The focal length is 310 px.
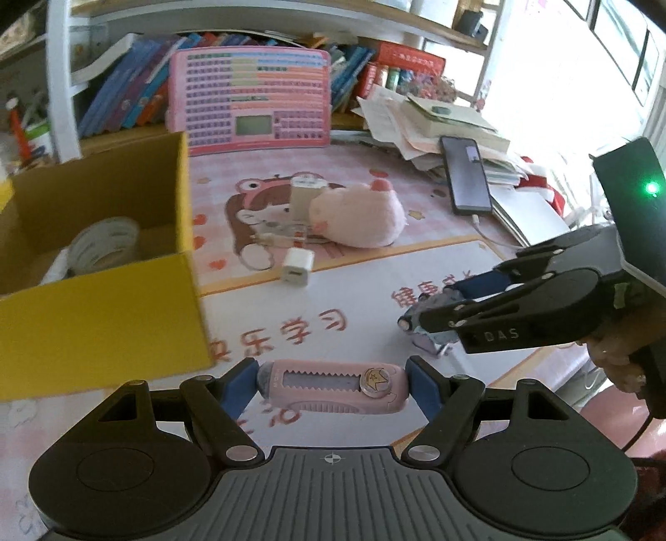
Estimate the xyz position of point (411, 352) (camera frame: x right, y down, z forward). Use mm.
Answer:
(71, 61, 276)

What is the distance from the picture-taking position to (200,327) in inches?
7.51

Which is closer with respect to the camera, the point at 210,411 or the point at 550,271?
the point at 210,411

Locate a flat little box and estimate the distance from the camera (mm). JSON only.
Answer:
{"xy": [283, 238], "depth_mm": 339}

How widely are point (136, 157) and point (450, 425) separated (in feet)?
1.162

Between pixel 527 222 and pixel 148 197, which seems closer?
pixel 148 197

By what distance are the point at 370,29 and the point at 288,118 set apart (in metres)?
0.455

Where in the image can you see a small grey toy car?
(429, 337)

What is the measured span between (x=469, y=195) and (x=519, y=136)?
0.953m

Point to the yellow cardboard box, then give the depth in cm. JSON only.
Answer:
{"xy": [96, 316], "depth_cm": 14.3}

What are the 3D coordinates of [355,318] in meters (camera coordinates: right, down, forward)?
(0.020, 0.030, 0.293)

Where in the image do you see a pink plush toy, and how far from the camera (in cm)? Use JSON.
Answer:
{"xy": [354, 221], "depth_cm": 32.6}

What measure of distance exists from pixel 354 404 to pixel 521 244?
0.446 meters

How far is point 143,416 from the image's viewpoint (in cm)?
6.7

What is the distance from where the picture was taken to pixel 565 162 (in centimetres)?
114.4

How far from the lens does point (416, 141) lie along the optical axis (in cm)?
50.1

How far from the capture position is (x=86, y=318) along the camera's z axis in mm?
140

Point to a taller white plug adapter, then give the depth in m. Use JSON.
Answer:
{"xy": [306, 194], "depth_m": 0.361}

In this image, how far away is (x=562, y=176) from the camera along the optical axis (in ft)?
3.714

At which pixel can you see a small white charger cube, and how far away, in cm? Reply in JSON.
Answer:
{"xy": [296, 267], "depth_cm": 29.3}

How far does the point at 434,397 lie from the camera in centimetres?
10.4

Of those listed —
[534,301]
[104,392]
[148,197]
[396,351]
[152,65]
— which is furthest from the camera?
[152,65]

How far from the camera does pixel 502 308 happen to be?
15.2cm
